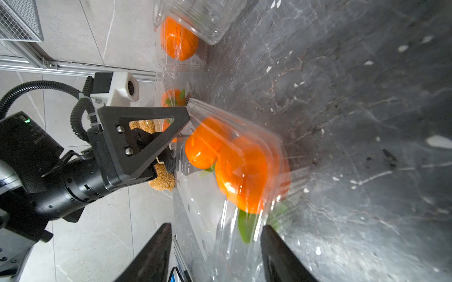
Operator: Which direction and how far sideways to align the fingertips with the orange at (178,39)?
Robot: left by 6.3 cm
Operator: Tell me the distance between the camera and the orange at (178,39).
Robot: 24.1 cm
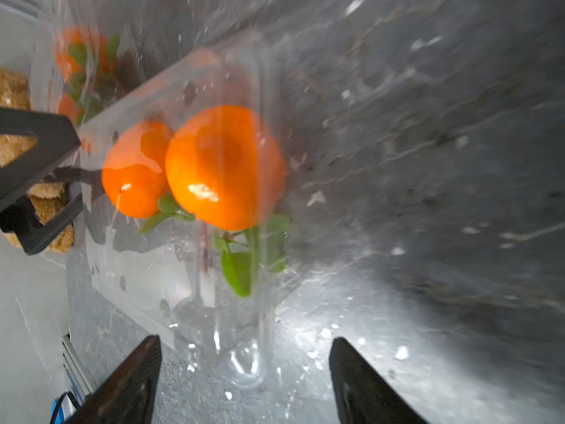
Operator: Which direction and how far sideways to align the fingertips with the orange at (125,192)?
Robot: left by 8.2 cm
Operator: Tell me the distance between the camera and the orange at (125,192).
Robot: 15.6 cm
